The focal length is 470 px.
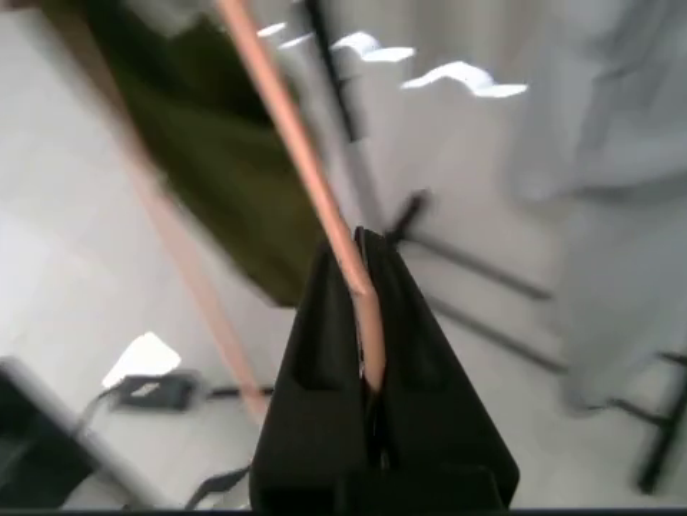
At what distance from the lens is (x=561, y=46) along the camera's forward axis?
1.736 feet

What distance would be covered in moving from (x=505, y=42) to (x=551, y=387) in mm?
909

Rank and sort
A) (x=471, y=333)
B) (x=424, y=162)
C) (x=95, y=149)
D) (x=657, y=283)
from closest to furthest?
(x=657, y=283)
(x=471, y=333)
(x=424, y=162)
(x=95, y=149)

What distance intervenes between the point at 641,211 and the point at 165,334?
3.882ft

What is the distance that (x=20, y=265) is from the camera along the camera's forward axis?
151.5cm

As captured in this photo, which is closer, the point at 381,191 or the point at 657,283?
the point at 657,283

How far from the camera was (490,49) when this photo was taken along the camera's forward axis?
1338 millimetres

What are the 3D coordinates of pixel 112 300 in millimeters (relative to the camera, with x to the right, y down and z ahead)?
(-718, 131, 1380)

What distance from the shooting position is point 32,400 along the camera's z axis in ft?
1.524

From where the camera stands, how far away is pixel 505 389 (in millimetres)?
1077

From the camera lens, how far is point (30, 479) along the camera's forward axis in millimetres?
412

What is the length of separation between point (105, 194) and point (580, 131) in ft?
5.087

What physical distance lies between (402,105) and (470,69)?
0.741 ft

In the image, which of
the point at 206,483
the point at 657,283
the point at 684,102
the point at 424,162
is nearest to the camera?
the point at 684,102

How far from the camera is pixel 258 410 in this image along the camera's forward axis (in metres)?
1.155

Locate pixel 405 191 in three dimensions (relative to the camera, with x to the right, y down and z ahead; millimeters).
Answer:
(177, -194, 1366)

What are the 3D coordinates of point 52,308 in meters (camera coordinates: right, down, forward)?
(-0.934, 0.163, 1.407)

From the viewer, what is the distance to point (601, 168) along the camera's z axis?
1.604 feet

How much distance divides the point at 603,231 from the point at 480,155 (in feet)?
2.748

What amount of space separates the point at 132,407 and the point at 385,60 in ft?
4.487

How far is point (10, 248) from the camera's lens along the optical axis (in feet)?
5.117

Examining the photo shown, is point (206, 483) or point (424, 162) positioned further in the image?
point (424, 162)
